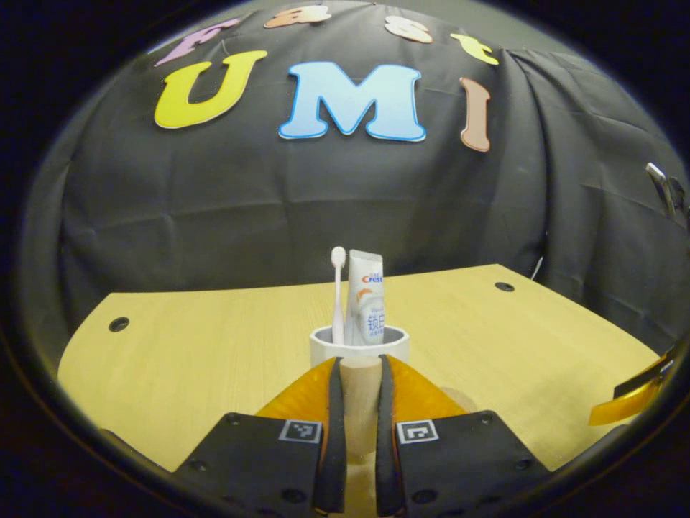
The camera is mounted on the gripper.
Determine whether the spot at pixel (449, 254) is located at a distance greater than 30 cm from the camera. True or false?
true
Please compute the straight-line distance between the spot at pixel (320, 303) and the spot at pixel (403, 126).
Roughly 56.3 cm in a straight line.
How far off is the spot at pixel (391, 429) from whoever took this picture?
Estimated at 5.9 cm.
Depth-wise, how much farther is the spot at pixel (307, 275) than the spot at pixel (320, 303)?
The gap is 10.7 cm.
The spot at pixel (316, 238) is how far from the camera?
Somewhere near 57.0 cm.
The spot at pixel (479, 351) is how far from the camera?
About 30.7 cm.
Could you tell me how far apart the spot at pixel (391, 429) and the spot at pixel (316, 238) really are?
Just about 53.3 cm.
Find the distance between the spot at pixel (403, 126) and the camera.
51.2 cm from the camera.
